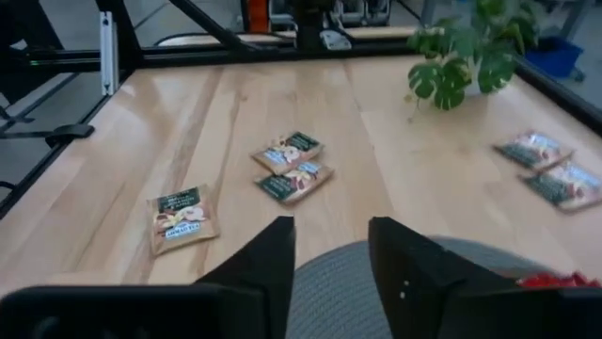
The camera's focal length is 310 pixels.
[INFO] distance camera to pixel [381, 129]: 43.2 centimetres
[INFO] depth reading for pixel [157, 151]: 40.9 centimetres
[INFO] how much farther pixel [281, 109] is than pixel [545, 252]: 20.6 centimetres
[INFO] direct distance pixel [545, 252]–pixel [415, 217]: 11.6 centimetres
